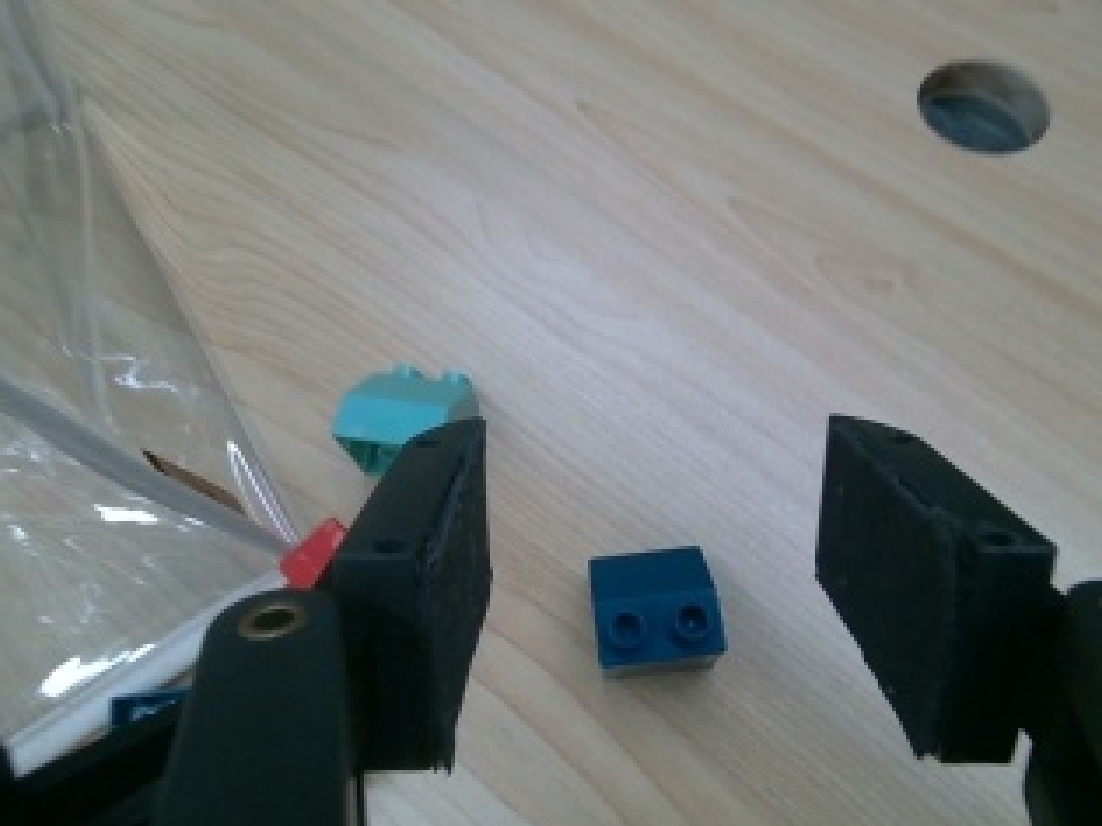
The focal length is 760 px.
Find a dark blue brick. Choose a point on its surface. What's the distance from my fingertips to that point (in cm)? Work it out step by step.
Where the fingertips would meet: at (650, 464), depth ≈ 11.2 cm
Dark blue brick: at (655, 610), depth ≈ 19.1 cm
Forward = object depth - fingertip depth = 19.1 - 11.2 = 7.9 cm
Right of the fingertips ≈ 0.8 cm
Down from the fingertips ≈ 4.1 cm
Total distance = sqrt(forward^2 + right^2 + down^2) = sqrt(7.9^2 + 0.8^2 + 4.1^2) = 8.9 cm
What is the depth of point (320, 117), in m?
0.304
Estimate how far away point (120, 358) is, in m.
0.261
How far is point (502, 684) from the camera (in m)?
0.212
